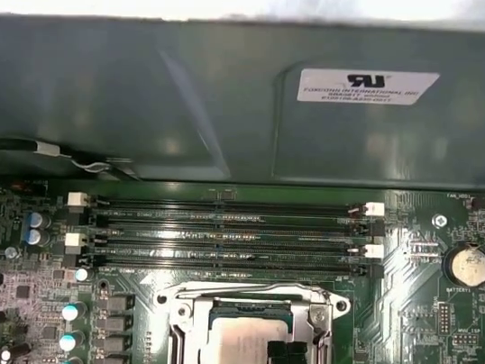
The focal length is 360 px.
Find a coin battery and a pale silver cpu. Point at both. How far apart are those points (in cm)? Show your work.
Coin battery: pixel (466, 265), depth ~ 18.3 cm
Pale silver cpu: pixel (237, 346), depth ~ 17.8 cm
Difference across the image ~ 12.4 cm
Depth difference = 18.3 - 17.8 = 0.5 cm
Total distance = sqrt(difference across the image**2 + depth difference**2) = sqrt(12.4**2 + 0.5**2) = 12.4 cm
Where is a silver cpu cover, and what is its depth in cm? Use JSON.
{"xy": [183, 332], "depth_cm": 18.3}
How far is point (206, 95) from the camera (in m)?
0.09
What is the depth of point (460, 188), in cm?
18.9
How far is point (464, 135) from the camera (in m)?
0.11
